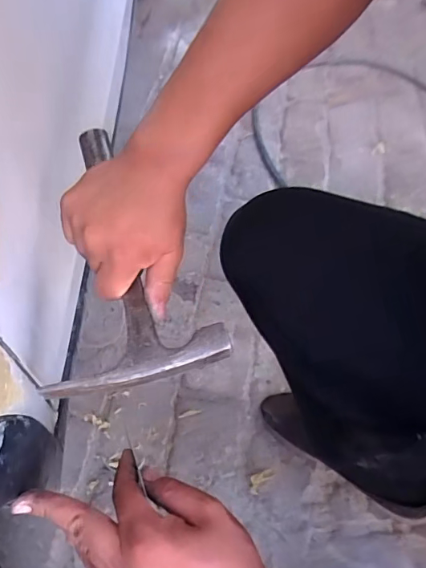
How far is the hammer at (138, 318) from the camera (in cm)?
40.0
